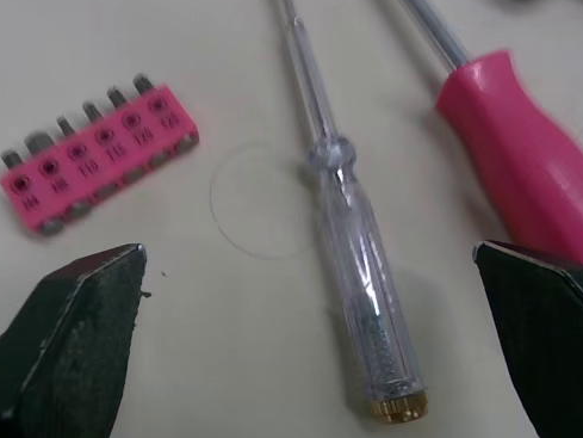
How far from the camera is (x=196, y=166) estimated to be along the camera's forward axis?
0.128 m

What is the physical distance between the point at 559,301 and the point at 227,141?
0.091 m

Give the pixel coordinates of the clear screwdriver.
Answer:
(360, 302)

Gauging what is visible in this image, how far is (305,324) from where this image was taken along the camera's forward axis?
0.112 meters

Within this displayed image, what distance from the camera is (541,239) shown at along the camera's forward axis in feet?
0.362

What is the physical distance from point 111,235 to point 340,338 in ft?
0.212

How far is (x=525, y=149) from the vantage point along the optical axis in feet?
0.369

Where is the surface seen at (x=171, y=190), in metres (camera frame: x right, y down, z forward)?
(-0.032, -0.008, 0.126)

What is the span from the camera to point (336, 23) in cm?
13.9

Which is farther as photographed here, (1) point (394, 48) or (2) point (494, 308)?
(1) point (394, 48)

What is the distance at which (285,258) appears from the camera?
0.117 metres

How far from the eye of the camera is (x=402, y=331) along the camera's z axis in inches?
4.20

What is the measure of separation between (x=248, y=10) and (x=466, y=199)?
8.5 centimetres

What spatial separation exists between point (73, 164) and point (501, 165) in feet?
0.360

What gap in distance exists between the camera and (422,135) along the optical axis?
127 millimetres

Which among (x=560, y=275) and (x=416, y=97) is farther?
(x=416, y=97)

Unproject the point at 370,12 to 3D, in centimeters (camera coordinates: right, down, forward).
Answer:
(2.3, -6.1, 14.0)

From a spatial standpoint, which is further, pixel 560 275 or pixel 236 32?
pixel 236 32
